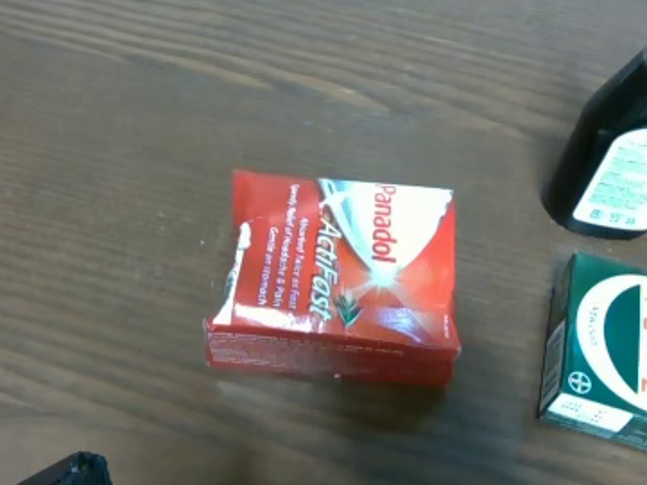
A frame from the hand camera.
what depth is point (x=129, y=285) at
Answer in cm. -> 23.3 cm
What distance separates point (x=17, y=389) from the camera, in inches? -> 8.1 in
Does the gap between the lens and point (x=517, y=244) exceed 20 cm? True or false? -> true
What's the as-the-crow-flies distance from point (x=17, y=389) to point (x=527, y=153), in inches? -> 9.4 in
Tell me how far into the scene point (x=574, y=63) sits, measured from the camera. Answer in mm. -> 328 mm
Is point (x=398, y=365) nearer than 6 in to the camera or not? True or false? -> false
